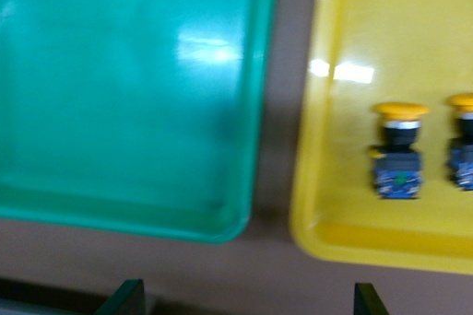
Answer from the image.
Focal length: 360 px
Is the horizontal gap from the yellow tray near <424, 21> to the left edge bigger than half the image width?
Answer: yes
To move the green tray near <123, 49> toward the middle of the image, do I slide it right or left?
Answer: right
